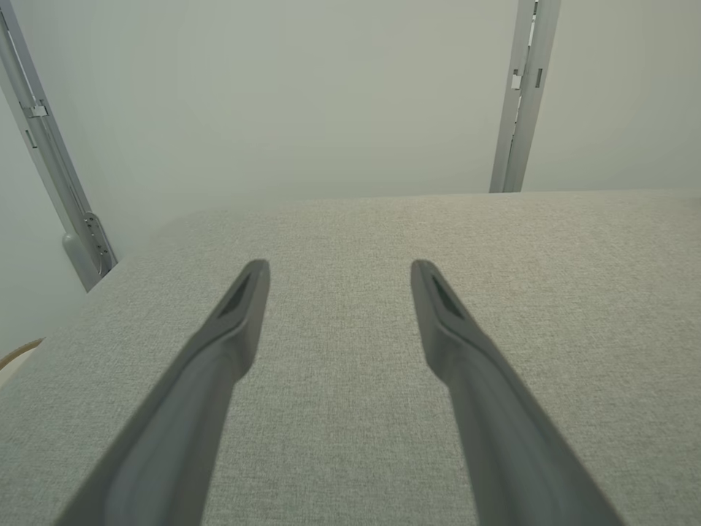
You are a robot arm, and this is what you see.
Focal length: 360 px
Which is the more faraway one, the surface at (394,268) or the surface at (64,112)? the surface at (64,112)
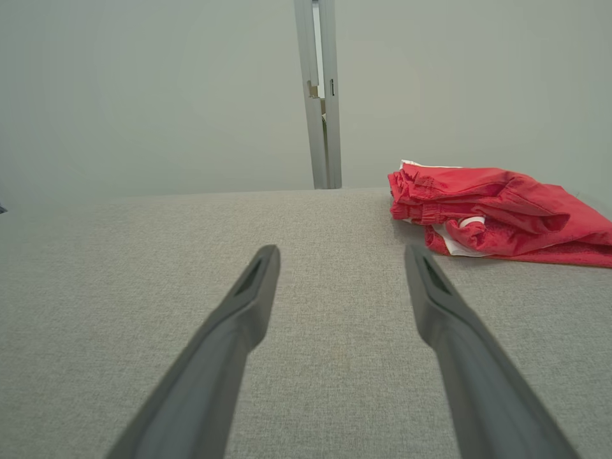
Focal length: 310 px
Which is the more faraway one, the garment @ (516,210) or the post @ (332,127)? the post
